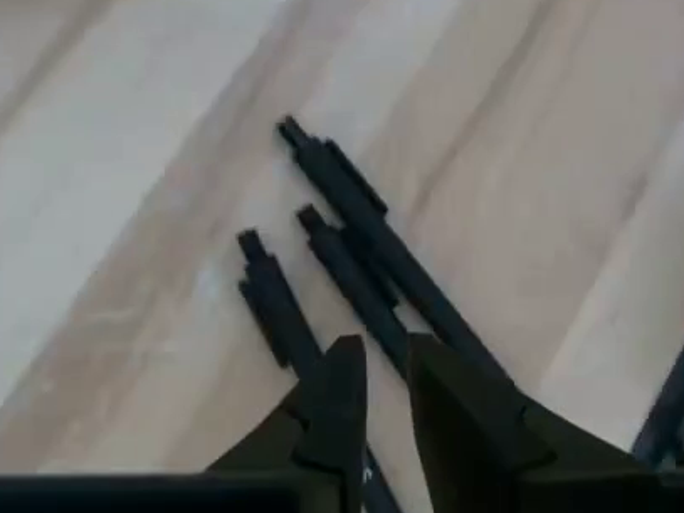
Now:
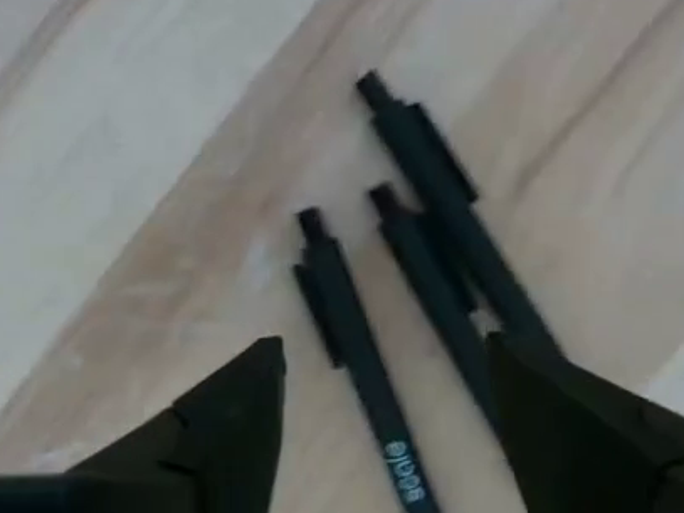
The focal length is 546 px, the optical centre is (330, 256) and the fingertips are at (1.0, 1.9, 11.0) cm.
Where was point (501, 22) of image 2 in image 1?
[391, 71]
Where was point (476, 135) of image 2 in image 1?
[380, 160]
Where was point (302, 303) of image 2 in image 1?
[248, 314]
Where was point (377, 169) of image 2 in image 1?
[301, 194]
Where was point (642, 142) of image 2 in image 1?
[514, 154]
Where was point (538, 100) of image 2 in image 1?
[427, 128]
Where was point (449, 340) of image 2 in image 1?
[378, 334]
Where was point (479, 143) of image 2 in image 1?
[384, 167]
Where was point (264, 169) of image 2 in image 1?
[207, 201]
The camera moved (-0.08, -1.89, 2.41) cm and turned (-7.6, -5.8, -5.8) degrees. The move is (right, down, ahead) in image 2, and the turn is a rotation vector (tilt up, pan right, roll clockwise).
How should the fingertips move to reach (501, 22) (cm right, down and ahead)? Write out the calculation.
In image 1: (391, 71)
Lens distortion: small
With the camera's turn undone = (391, 71) rotated by (7.6, 5.8, 5.8) degrees = (477, -8)
Shift in y = -8 - 22 = -30 px
Pixels from centre = -8 - 256 = -264 px
Depth = (focal length * move down - pixels from centre * move ahead) / shift = (546 * (-1.89) - (-264) * 2.41) / (-30) = (-1031.94 - (-636.24)) / (-30) = -395.7 / (-30) = 13.2 cm
Right of the camera = (x - centre x) * depth / focal length = (501 - 330) * 13.2 / 546 = 4.1 cm
Down from the camera = (y - centre y) * depth / focal length = (22 - 256) * 13.2 / 546 = -5.7 cm
Offset = (right, down, depth) - fingertips = (4.1, -5.7, 13.2) - (1.0, 1.9, 11.0) = (3.1, -7.6, 2.2) cm
Between the fingers? no
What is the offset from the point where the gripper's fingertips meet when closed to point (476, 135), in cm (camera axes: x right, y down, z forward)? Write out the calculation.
In image 1: (380, 160)
Lens distortion: small
With the camera's turn undone = (380, 160) rotated by (7.6, 5.8, 5.8) degrees = (453, 90)
Shift in y = 90 - 135 = -45 px
Pixels from centre = 90 - 256 = -166 px
Depth = (focal length * move down - pixels from centre * move ahead) / shift = (546 * (-1.89) - (-166) * 2.41) / (-45) = (-1031.94 - (-400.06)) / (-45) = -631.88 / (-45) = 14.0 cm
Right of the camera = (x - centre x) * depth / focal length = (476 - 330) * 14.0 / 546 = 3.7 cm
Down from the camera = (y - centre y) * depth / focal length = (135 - 256) * 14.0 / 546 = -3.1 cm
Offset = (right, down, depth) - fingertips = (3.7, -3.1, 14.0) - (1.0, 1.9, 11.0) = (2.7, -5.0, 3.0) cm
Between the fingers? no
